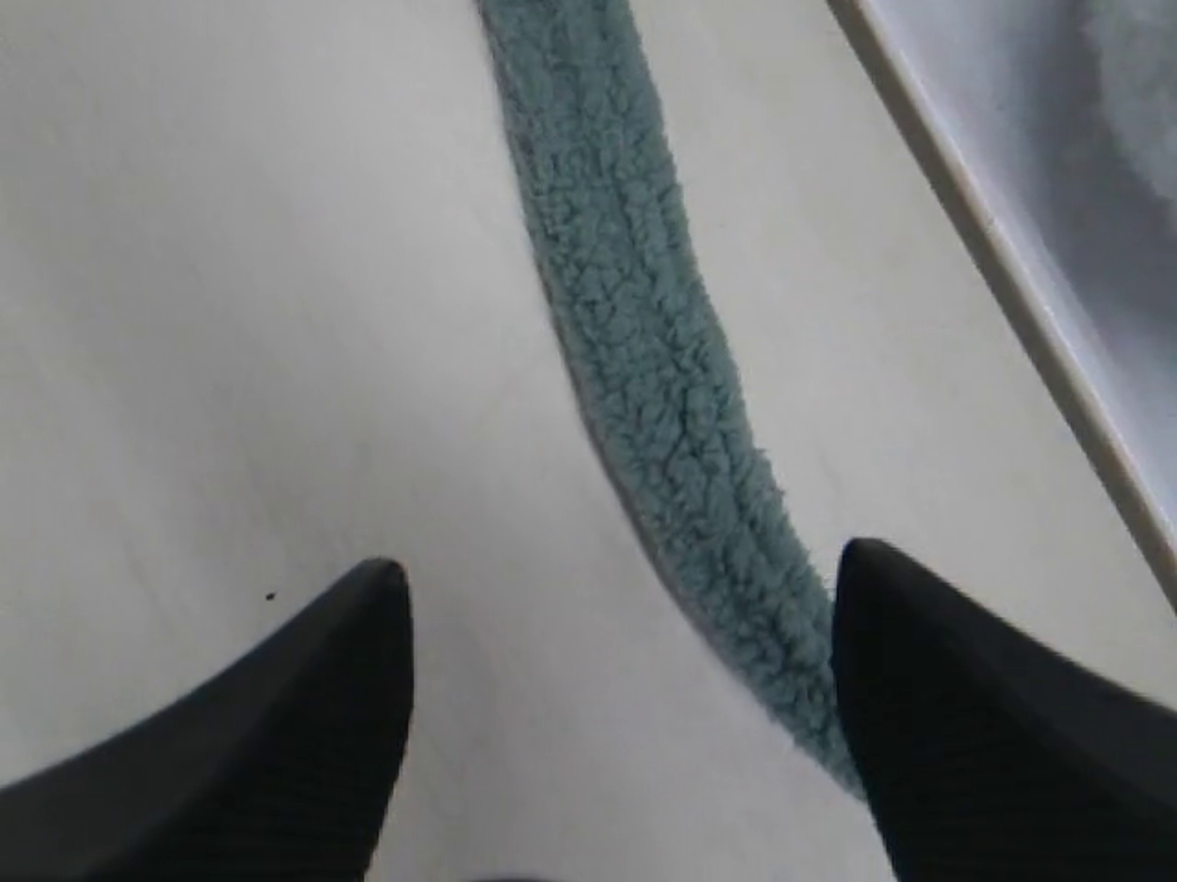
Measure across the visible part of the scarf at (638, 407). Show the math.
Physical size ≈ 3.5 cm
Endpoints: (587, 425), (735, 375)
Size in pixels = √((735 − 587)² + (425 − 375)²) = 156 px
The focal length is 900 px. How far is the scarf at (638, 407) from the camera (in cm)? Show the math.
Depth = focal length × physical size / size in pixels = 900 × 3.5 / 156 = 20.2 cm
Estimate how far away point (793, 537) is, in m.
0.20
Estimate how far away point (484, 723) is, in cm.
19.7
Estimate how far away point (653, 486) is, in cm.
19.7
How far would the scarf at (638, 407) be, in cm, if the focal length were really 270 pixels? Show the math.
Depth = focal length × physical size / size in pixels = 270 × 3.5 / 156 = 6.1 cm
